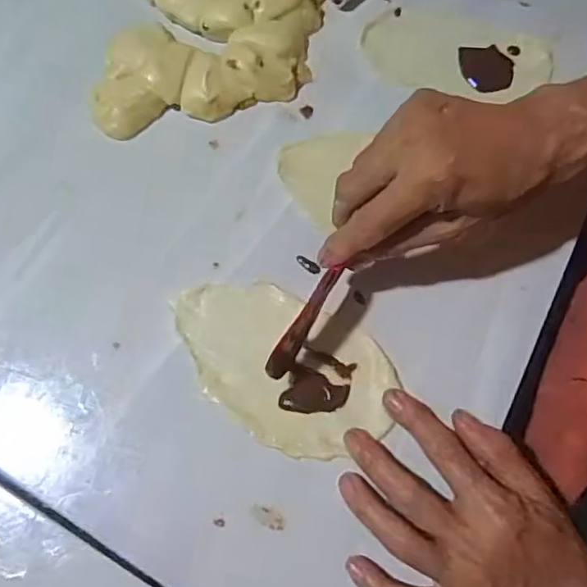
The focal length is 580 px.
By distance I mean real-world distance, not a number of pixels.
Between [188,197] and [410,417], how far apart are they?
0.21m

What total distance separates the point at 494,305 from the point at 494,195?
108mm

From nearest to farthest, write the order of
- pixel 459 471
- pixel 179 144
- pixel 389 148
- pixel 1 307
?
1. pixel 389 148
2. pixel 459 471
3. pixel 1 307
4. pixel 179 144

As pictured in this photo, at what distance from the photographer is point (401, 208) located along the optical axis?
0.990 ft

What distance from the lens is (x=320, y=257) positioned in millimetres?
340

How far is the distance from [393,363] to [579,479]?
0.13m

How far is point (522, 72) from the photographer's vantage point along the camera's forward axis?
1.463 ft

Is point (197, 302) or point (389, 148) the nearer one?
point (389, 148)

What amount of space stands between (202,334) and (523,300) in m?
0.21

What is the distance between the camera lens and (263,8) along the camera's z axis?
16.80 inches

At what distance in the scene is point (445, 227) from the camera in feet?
1.05

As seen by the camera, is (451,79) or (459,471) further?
(451,79)

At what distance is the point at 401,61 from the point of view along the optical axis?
0.45 m

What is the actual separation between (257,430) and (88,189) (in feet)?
0.68

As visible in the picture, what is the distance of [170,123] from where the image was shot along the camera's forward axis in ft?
1.38

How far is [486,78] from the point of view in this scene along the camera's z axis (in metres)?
0.44

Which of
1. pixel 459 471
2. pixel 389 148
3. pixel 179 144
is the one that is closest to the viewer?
pixel 389 148

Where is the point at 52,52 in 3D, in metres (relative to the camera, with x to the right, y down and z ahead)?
(-0.190, -0.191, 0.429)

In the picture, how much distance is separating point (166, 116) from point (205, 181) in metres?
0.06

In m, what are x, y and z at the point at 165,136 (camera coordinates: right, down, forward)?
(-0.096, -0.118, 0.419)

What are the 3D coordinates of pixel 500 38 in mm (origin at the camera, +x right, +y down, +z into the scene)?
(163, -204, 456)

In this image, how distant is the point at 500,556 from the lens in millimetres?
327

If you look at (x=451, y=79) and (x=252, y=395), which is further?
(x=451, y=79)
